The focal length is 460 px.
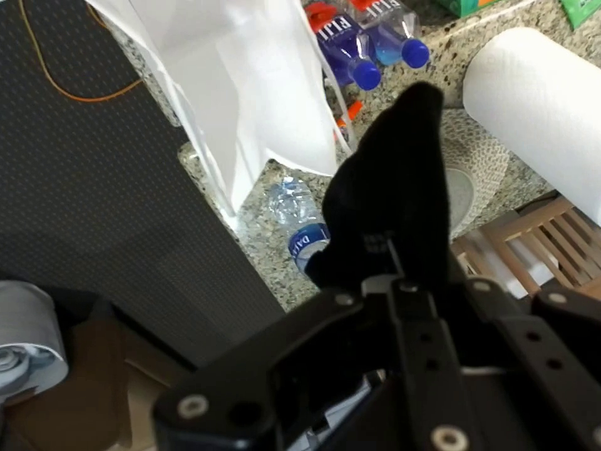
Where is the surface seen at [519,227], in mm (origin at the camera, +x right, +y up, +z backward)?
(748, -7, -1514)

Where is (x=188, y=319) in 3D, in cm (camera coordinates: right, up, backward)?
(-54.7, -46.3, -232.4)

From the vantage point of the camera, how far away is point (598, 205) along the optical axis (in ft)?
1.67

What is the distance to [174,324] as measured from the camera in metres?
2.32

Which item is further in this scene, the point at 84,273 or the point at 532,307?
the point at 84,273

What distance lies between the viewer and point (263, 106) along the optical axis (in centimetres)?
44.4

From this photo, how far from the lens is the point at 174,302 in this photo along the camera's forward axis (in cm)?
221.1

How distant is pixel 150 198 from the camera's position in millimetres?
1772

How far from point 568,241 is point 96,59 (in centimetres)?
165.5

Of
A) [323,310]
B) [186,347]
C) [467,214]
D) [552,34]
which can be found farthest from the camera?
[186,347]

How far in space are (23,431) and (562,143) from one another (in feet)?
6.24

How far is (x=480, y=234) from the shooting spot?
5.123 ft

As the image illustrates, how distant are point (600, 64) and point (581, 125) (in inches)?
13.50

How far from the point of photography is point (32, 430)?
1681 millimetres

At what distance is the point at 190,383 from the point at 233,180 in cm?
33.9

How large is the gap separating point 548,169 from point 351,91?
27.8cm

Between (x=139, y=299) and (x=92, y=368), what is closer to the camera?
(x=92, y=368)

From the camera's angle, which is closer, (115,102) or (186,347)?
(115,102)

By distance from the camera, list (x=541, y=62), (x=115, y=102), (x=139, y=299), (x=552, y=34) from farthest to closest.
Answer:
(x=139, y=299)
(x=115, y=102)
(x=552, y=34)
(x=541, y=62)

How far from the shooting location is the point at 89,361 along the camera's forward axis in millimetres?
1865

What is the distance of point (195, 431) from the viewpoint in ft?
0.27

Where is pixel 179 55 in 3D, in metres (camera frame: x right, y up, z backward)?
(-0.147, 0.209, -0.580)

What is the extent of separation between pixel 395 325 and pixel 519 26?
689 mm
